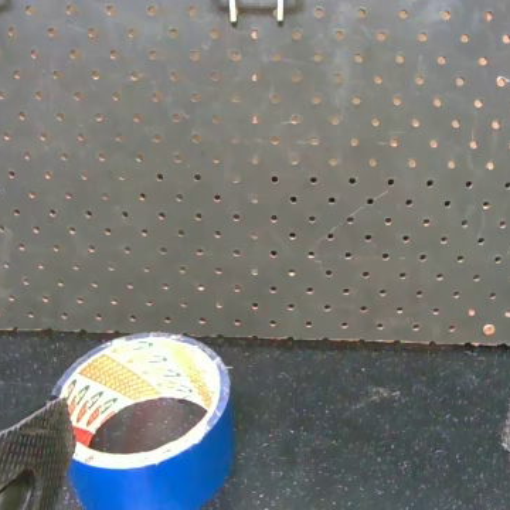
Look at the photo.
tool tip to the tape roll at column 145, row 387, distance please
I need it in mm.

208 millimetres

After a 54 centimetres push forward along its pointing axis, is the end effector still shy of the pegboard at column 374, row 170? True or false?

false

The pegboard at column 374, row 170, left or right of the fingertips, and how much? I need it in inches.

right by 2.0 inches

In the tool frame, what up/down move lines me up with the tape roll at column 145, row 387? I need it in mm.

down by 128 millimetres

